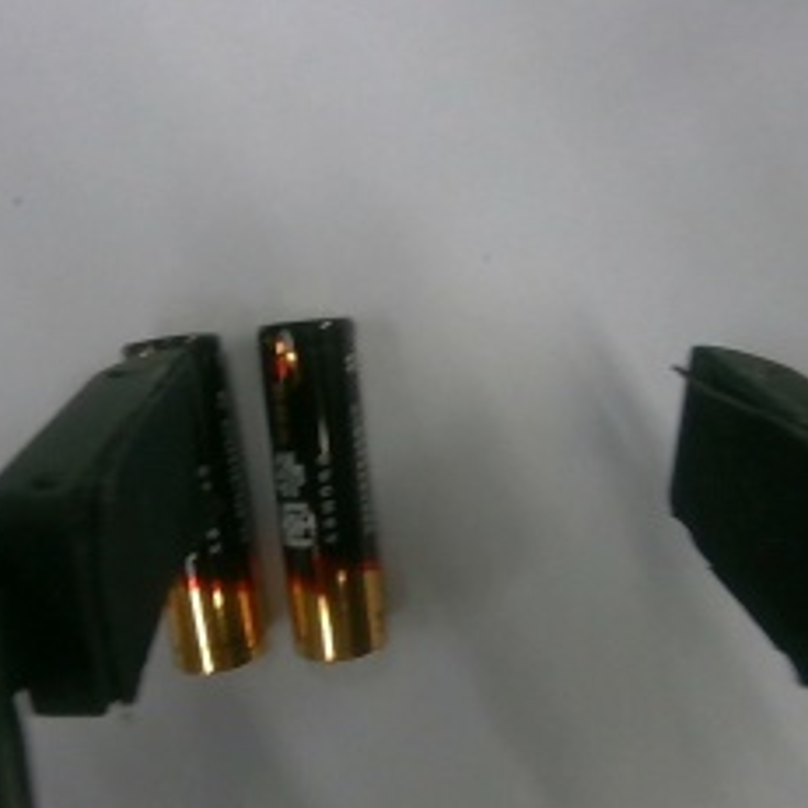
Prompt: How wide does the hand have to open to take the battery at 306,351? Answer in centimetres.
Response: 1.3 cm

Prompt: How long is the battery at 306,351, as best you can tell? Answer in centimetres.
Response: 4.9 cm

